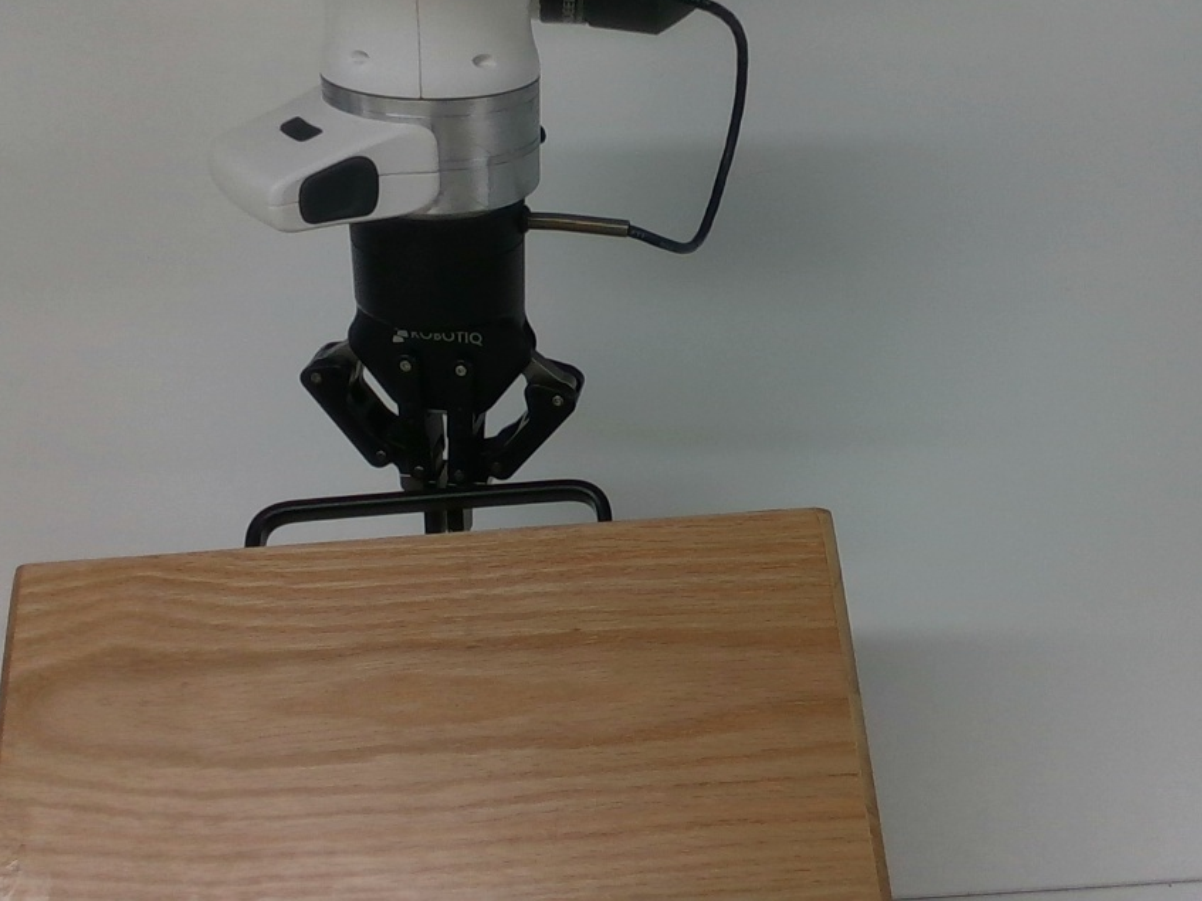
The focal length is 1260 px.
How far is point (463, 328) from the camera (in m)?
0.532
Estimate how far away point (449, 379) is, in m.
0.560
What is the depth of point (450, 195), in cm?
49.6
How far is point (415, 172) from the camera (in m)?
0.484
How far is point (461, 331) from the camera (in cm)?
53.3
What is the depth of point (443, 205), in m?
0.497
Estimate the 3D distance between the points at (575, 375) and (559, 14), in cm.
16.3
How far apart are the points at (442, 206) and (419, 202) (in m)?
0.010
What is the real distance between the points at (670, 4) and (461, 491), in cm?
24.3
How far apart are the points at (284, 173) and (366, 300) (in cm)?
8.5
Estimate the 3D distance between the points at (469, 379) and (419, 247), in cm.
7.2
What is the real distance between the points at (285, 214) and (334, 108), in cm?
5.7
